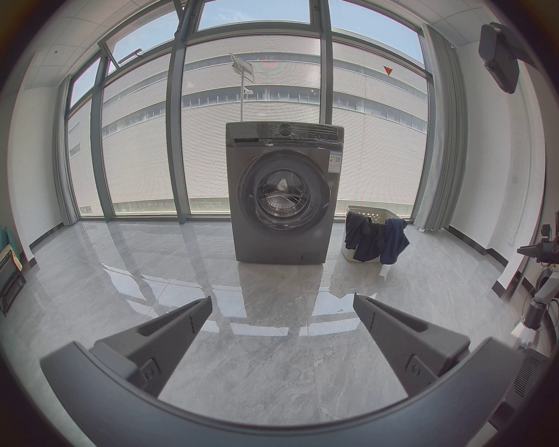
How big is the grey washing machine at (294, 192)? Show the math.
Physical size ≈ 58.6 cm
Edge pixels: (228, 191), (337, 194)
Size in pixels = sqrt((337 - 228)^2 + (194 - 191)^2) = 109 px
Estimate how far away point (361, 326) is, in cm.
56.7
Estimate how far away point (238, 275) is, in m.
0.892
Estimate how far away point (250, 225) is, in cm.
86.2
